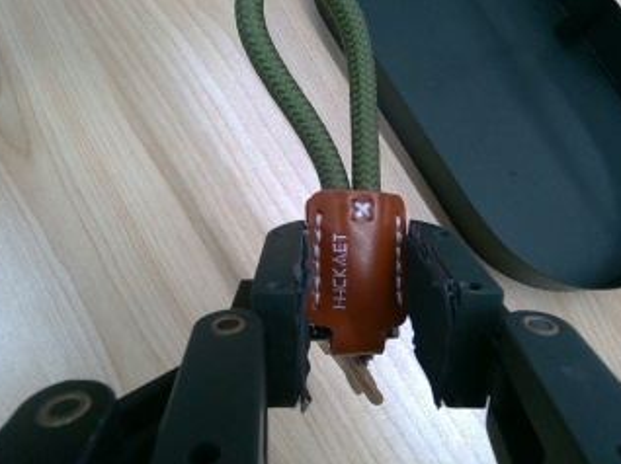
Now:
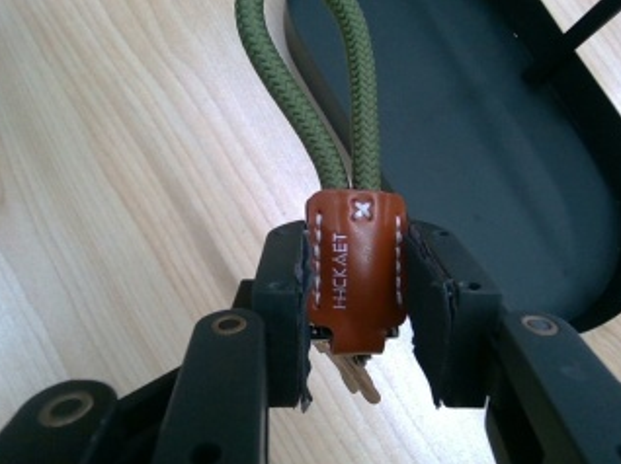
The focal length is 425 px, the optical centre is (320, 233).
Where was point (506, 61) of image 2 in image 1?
[539, 16]
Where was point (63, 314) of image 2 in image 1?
[90, 268]
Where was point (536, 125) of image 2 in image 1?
[571, 81]
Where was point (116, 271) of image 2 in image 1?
[143, 225]
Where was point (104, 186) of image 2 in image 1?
[131, 138]
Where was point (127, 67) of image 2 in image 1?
[153, 20]
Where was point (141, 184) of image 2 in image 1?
[168, 137]
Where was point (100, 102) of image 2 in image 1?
[126, 55]
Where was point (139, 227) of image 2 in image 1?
[167, 180]
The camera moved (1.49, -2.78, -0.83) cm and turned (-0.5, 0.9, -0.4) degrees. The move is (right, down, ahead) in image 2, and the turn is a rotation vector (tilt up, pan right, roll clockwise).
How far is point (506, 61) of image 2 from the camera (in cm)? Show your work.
Match in image 1: (539, 16)
Lens distortion: small
Without the rotation = (539, 16) rotated by (0.5, -0.9, 0.4) degrees = (533, 15)
Parallax in y = 15 − 61 = -46 px
Pixels from centre = 15 − 233 = -218 px
Depth = (focal length × move down − pixels from centre × move ahead) ÷ parallax = (425 × (-2.78) − (-218) × (-0.83)) ÷ (-46) = (-1181.5 − 180.94) ÷ (-46) = -1362.44 ÷ (-46) = 29.6 cm
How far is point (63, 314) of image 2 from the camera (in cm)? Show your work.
Match in image 1: (90, 268)
Lens distortion: small
Without the rotation = (90, 268) rotated by (0.5, -0.9, 0.4) degrees = (81, 263)
Parallax in y = 263 − 314 = -51 px
Pixels from centre = 263 − 233 = 30 px
Depth = (focal length × move down − pixels from centre × move ahead) ÷ parallax = (425 × (-2.78) − 30 × (-0.83)) ÷ (-51) = (-1181.5 − (-24.9)) ÷ (-51) = -1156.6 ÷ (-51) = 22.7 cm
